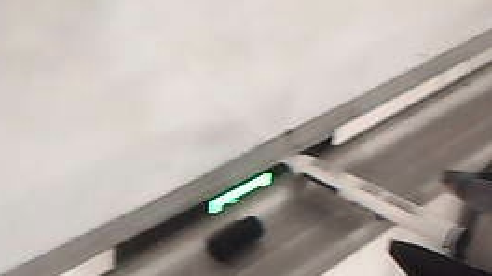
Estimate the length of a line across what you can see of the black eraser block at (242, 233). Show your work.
True size ≈ 3.6 cm
Edges: (210, 255), (260, 222)
Size in the image = sqrt((260 - 210)^2 + (255 - 222)^2) = 60 px
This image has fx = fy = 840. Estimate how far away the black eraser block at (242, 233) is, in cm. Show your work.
Distance = focal length * true size / size in the image = 840 * 3.6 / 60 = 50.4 cm
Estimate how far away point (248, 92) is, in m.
0.465
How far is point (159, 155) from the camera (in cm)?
43.9
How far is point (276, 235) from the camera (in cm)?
49.9
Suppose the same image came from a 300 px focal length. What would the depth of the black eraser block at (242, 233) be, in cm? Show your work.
Distance = focal length * true size / size in the image = 300 * 3.6 / 60 = 18.0 cm
